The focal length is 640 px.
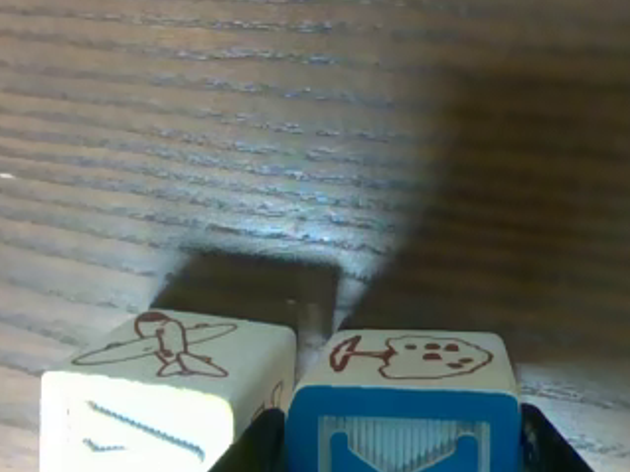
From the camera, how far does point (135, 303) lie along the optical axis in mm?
126

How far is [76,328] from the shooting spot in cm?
13.0

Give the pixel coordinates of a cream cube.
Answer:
(158, 449)

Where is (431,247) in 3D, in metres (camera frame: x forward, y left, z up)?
(0.109, -0.020, -0.002)

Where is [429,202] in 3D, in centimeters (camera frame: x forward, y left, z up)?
(10.7, -2.0, 0.6)

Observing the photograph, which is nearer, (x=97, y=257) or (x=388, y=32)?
(x=388, y=32)

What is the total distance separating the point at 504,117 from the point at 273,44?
41 millimetres

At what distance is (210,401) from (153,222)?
42 millimetres

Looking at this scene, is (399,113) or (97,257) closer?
(399,113)

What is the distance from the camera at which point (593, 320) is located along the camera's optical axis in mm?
103

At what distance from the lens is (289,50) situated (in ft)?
0.358

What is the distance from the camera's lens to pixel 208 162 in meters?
0.117

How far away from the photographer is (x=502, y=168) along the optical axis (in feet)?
0.338

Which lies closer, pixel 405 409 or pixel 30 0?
pixel 405 409

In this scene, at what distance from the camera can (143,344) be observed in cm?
10.9

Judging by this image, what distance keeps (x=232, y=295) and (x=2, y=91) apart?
57 millimetres

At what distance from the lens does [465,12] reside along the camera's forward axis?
0.100 meters

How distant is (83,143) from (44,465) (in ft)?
0.182
